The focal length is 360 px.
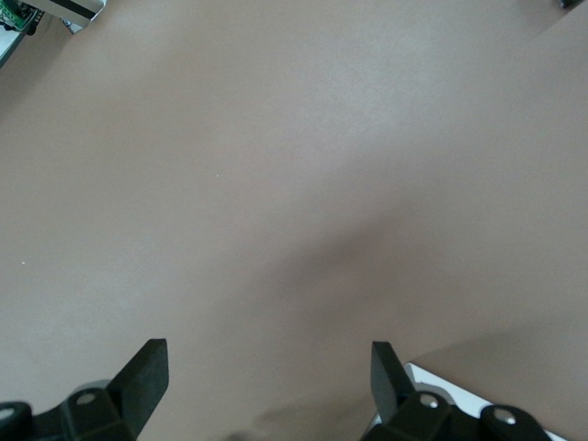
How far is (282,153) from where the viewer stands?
1.360ft

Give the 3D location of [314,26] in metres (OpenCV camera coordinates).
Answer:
(0.020, -0.210, 0.380)

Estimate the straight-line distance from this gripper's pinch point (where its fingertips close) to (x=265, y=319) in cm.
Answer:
30.9

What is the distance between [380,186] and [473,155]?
0.338 ft

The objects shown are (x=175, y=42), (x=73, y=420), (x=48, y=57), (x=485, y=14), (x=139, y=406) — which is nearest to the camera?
(x=73, y=420)

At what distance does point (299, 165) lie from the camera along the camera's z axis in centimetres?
41.4

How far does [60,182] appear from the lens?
18.45 inches

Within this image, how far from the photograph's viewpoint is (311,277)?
0.442 m

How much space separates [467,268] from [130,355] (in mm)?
471

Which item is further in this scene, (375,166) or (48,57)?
(48,57)

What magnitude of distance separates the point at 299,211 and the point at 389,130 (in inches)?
5.39

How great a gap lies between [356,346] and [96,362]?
38.3cm

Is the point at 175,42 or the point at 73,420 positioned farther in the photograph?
the point at 175,42

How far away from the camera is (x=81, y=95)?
43.7 centimetres

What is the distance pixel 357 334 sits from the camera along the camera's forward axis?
448 millimetres

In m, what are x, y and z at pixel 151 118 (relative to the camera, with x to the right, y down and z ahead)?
(-0.177, -0.126, 0.430)

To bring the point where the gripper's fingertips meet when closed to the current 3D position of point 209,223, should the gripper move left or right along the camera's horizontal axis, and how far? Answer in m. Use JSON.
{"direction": "left", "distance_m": 0.099}

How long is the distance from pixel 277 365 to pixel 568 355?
0.351m

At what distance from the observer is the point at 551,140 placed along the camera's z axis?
1.205 ft

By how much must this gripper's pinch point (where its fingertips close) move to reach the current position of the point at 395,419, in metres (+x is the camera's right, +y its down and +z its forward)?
(0.038, -0.005, -0.066)

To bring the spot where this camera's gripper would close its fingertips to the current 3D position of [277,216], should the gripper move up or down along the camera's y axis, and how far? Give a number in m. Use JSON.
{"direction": "up", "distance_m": 0.067}

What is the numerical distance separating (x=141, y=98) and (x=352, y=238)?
30.5 centimetres

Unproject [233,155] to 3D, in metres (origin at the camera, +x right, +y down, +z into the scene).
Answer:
(-0.075, -0.079, 0.424)

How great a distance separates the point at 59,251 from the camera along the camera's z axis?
1.615 ft

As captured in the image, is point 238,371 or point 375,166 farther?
point 238,371

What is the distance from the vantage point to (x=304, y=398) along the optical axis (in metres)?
0.480

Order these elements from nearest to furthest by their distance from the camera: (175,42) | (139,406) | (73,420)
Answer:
(73,420), (139,406), (175,42)
